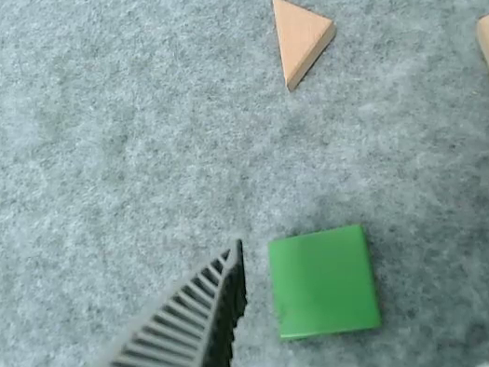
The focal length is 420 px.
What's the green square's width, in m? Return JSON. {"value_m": 0.036}
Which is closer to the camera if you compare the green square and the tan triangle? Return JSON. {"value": "green square"}
